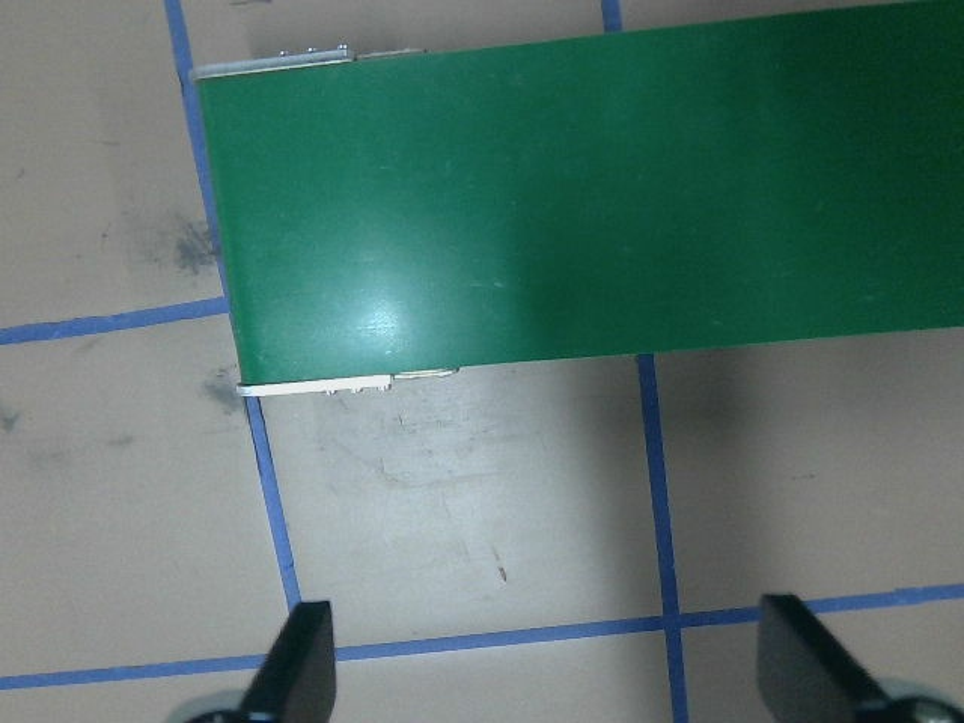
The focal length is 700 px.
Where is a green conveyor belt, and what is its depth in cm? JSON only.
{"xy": [744, 181], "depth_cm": 33.3}
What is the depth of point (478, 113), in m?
0.333
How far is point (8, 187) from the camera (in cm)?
41.9
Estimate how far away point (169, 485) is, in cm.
44.7
